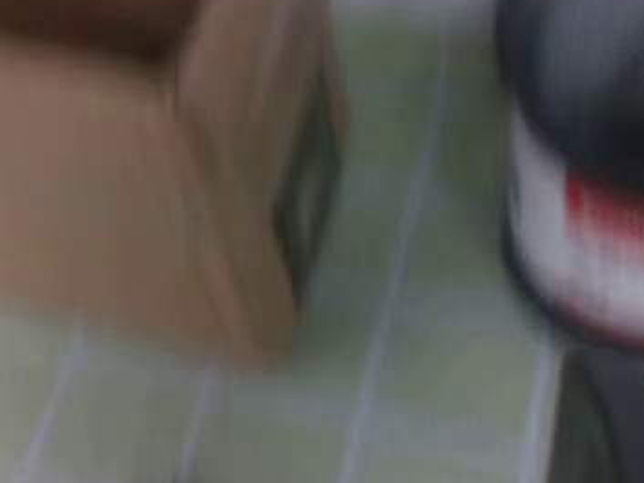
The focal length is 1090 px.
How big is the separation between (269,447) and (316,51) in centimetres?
12.0

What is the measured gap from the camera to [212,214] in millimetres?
263

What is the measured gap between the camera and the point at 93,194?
0.903 ft

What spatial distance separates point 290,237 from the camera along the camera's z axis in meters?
0.330

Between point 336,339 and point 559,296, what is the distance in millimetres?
69

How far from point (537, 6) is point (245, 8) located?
0.084 meters

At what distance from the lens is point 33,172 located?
278 millimetres

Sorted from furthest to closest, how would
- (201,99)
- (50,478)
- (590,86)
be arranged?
1. (50,478)
2. (590,86)
3. (201,99)

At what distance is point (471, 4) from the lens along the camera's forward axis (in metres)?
0.409

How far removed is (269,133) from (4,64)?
0.254 feet

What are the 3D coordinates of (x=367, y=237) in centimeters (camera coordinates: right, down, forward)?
(1.5, -0.1, 36.8)

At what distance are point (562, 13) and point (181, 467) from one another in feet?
0.560

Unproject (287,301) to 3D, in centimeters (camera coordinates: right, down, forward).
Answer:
(-1.0, 1.8, 33.3)

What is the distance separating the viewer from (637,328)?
0.319m

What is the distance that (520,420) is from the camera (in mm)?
331

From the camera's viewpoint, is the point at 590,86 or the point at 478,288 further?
the point at 478,288

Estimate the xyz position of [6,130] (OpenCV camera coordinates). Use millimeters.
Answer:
(-77, -27, 262)

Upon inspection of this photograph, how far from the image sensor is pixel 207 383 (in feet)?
1.137

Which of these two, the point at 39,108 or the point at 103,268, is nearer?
the point at 39,108

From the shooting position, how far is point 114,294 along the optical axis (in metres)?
0.337

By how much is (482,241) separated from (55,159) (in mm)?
153

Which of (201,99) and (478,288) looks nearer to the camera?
(201,99)

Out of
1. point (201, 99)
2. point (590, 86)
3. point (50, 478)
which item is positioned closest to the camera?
point (201, 99)
